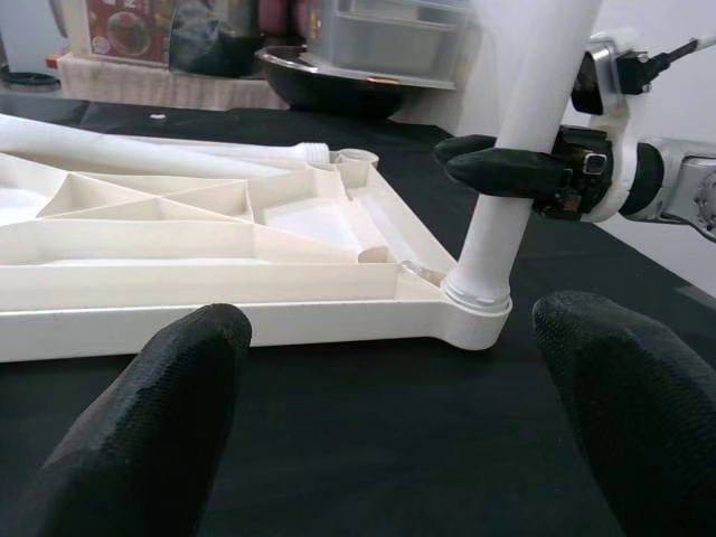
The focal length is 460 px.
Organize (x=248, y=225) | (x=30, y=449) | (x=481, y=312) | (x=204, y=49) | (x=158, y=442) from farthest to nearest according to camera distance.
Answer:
(x=204, y=49) > (x=248, y=225) > (x=481, y=312) > (x=30, y=449) > (x=158, y=442)

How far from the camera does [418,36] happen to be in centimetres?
81.2

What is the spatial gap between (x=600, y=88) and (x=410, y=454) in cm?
23.7

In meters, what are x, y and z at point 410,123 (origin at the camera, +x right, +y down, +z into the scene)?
(0.092, -0.282, 0.911)

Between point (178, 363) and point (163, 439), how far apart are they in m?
0.012

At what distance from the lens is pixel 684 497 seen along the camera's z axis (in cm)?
6.2

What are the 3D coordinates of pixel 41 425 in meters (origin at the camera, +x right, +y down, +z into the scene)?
(-0.170, 0.085, 0.237)

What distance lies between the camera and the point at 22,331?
0.873 ft

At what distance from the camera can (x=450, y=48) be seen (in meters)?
0.842

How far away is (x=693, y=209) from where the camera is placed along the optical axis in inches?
11.26

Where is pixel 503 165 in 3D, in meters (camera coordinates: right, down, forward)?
(0.080, -0.057, 0.262)

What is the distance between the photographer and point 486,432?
281 mm

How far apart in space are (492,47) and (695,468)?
859 millimetres

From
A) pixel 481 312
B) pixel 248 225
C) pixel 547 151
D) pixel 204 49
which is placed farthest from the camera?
pixel 204 49

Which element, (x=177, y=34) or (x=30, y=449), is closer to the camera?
(x=30, y=449)

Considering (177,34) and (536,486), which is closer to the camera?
(536,486)

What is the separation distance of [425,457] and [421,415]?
0.099 feet

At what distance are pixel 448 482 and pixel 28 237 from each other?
0.342 metres

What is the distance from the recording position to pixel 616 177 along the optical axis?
0.274 m

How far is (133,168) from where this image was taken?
18.18 inches

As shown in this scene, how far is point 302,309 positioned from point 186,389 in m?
0.238

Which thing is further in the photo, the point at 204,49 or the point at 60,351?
the point at 204,49

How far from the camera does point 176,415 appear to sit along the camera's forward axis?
0.221 ft
